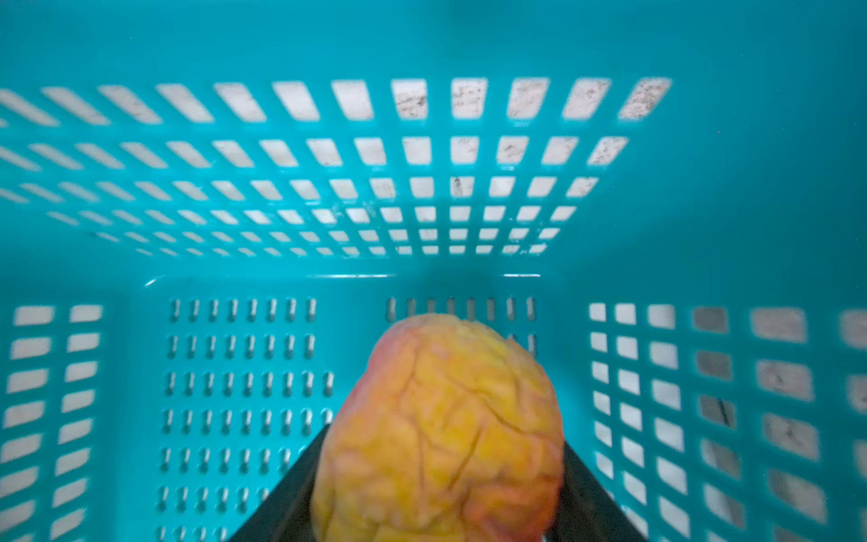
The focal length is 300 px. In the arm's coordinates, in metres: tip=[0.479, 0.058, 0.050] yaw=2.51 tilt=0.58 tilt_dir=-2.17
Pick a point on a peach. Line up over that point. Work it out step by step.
Peach: pixel (440, 422)
Spot straight below the gripper: (438, 442)
Gap right in the image ≈ 0.001 m
Gap up in the image ≈ 0.017 m
Image right, in the arm's axes = (cos(yaw), sin(yaw)) = (cos(2.51), sin(2.51)) = (-0.807, 0.590)
Image up, in the arm's axes = (-sin(yaw), cos(yaw)) = (-0.590, -0.807)
Move = gap right · image right + gap up · image up = 0.001 · (-0.807, 0.590) + 0.017 · (-0.590, -0.807) = (-0.011, -0.013) m
New position = tip + move = (0.479, 0.058) + (-0.011, -0.013) = (0.468, 0.045) m
Distance to move = √((-0.011)² + (-0.013)²) = 0.017 m
Lined up already (within 0.02 m)? 0.017 < 0.02, so yes
